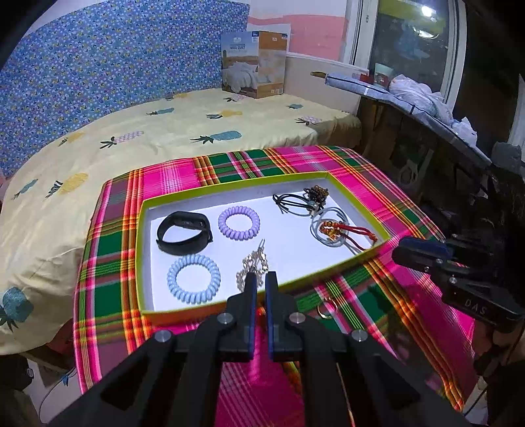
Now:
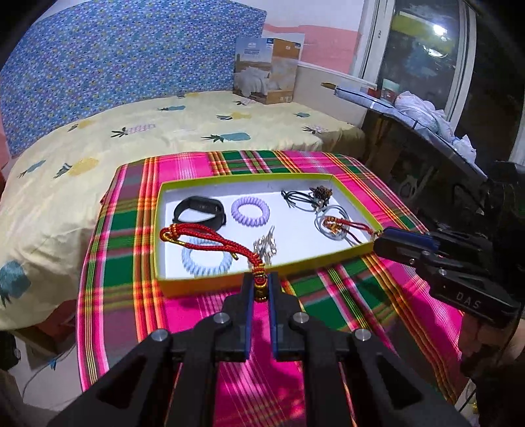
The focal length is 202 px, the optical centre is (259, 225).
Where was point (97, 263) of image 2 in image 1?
[87, 292]
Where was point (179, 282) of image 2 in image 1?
[165, 313]
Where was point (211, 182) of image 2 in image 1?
[195, 194]
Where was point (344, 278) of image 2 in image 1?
[345, 290]
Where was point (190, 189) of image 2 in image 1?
[173, 204]
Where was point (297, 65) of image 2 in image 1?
[286, 56]
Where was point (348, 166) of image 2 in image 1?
[345, 159]
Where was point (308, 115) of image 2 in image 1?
[301, 106]
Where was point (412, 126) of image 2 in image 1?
[409, 112]
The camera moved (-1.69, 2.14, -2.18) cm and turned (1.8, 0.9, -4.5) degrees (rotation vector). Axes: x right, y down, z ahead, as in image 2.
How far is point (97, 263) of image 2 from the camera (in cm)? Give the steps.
Match in image 1: (87, 292)
Lens distortion: too large to triangulate
Depth ~ 17.2 cm
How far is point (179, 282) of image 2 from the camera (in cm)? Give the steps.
Match in image 1: (165, 313)
Lens distortion: too large to triangulate
Depth ~ 15.5 cm
